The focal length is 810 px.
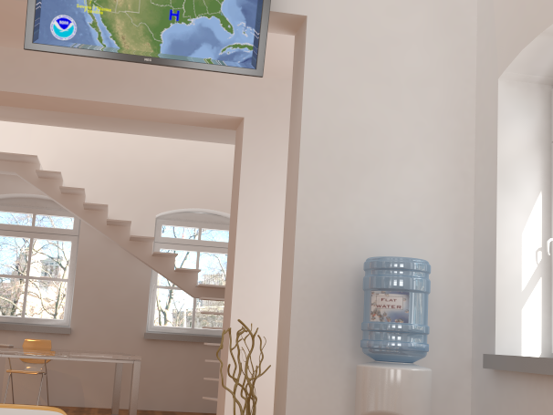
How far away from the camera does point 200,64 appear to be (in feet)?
15.6

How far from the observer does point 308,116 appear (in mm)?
4910

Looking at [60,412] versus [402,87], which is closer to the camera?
[60,412]

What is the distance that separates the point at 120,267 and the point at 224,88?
426cm

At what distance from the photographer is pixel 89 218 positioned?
33.5 feet

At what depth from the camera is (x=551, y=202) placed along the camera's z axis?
4808 millimetres

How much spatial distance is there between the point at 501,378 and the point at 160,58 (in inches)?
104

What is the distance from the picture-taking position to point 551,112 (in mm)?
4856

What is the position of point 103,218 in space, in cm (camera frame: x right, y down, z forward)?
(-220, 14, 1023)

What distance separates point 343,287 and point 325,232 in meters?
0.35

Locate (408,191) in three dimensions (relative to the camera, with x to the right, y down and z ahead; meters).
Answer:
(0.81, -0.10, 4.97)

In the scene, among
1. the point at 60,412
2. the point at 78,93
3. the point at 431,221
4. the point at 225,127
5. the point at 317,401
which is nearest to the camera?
the point at 60,412

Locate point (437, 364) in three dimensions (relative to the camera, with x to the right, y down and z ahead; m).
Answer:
(0.96, 0.93, 4.84)

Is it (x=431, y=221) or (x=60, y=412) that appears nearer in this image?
(x=60, y=412)

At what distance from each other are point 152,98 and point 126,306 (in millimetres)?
4323

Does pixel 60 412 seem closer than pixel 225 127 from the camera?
Yes

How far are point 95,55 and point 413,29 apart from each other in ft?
6.55

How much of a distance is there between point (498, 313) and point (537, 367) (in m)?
0.66

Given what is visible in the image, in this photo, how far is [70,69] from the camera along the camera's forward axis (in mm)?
7130

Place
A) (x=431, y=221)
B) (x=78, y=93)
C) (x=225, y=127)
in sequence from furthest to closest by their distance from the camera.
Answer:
1. (x=225, y=127)
2. (x=78, y=93)
3. (x=431, y=221)

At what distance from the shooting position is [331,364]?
4711 mm

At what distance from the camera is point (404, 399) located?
429 centimetres

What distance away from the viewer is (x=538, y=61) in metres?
4.70
